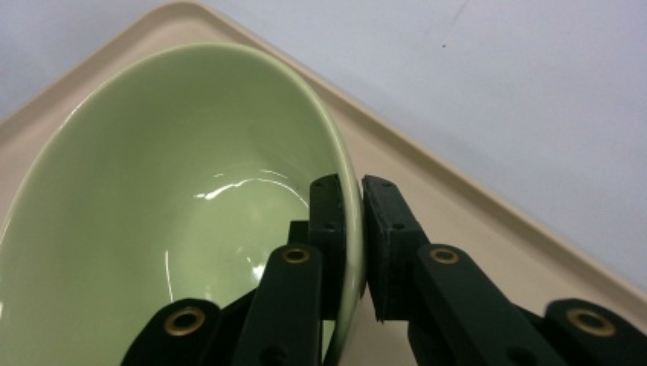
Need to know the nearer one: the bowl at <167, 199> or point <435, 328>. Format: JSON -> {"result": "point <435, 328>"}
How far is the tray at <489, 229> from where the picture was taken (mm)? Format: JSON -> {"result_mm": 147}
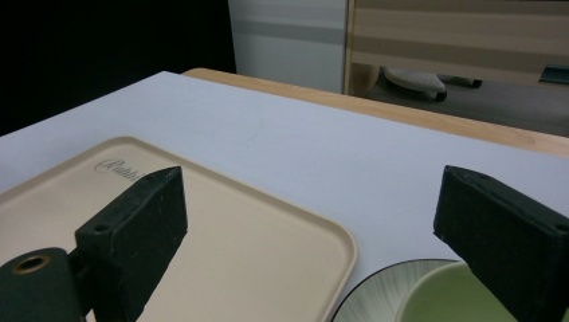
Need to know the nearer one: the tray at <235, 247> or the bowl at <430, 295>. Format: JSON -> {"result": "bowl"}
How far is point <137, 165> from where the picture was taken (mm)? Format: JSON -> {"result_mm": 376}
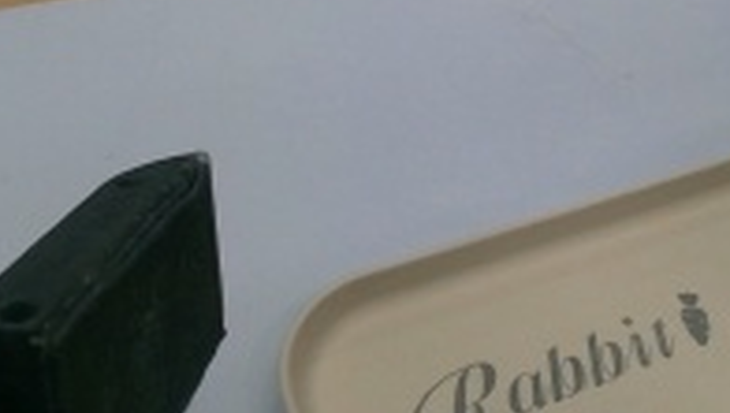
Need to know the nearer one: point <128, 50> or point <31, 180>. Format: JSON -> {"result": "point <31, 180>"}
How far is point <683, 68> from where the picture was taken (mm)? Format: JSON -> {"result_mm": 344}
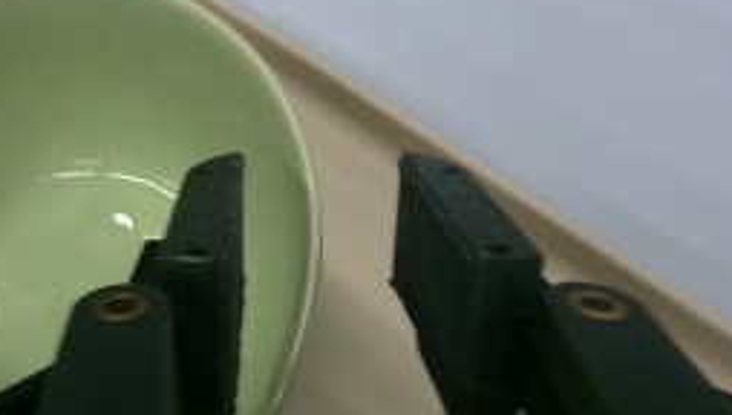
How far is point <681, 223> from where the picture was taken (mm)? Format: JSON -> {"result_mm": 171}
